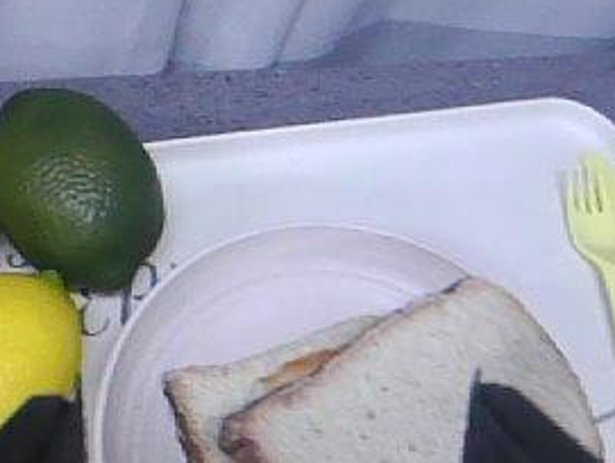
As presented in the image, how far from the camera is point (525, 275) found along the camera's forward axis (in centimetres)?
52.2

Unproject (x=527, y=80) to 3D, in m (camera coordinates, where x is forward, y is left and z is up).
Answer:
(0.602, -0.118, 0.081)

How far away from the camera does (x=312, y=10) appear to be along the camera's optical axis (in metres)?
0.525

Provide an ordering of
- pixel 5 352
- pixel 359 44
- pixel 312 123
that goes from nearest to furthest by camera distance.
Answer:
pixel 5 352 → pixel 312 123 → pixel 359 44

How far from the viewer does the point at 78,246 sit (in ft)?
1.328

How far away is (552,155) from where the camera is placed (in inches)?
22.15

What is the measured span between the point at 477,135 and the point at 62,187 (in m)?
0.236

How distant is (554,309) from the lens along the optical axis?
514 millimetres

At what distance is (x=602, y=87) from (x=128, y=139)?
29.7 centimetres

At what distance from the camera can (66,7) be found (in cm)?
46.1

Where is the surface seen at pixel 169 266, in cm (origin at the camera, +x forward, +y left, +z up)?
(47.6, 6.0, -1.5)

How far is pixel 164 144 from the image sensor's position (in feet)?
1.624

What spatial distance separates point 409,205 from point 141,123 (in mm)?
132

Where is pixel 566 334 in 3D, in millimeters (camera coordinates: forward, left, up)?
(507, -116, -46)

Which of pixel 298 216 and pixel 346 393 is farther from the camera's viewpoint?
pixel 298 216

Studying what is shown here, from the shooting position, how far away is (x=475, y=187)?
1.780 feet

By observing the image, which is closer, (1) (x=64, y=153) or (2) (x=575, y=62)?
(1) (x=64, y=153)

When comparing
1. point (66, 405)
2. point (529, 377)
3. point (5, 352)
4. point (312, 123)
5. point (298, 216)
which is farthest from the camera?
point (312, 123)

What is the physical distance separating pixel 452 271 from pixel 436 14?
178mm

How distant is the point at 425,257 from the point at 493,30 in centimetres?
18.3

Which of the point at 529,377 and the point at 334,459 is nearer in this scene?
the point at 334,459

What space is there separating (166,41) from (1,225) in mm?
126

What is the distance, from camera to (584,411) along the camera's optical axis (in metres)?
0.450
